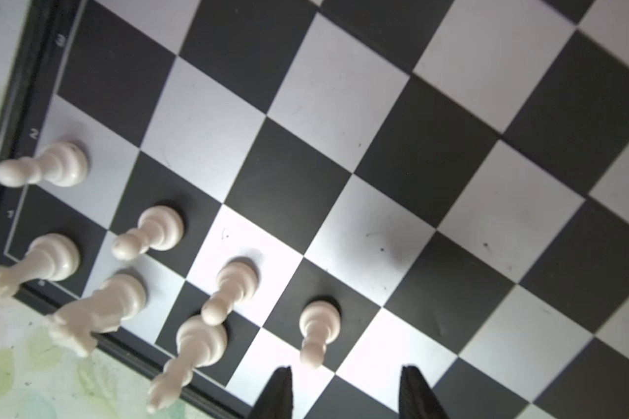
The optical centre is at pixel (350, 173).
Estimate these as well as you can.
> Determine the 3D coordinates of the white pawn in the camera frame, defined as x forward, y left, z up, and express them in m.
0.120, 0.009, -0.045
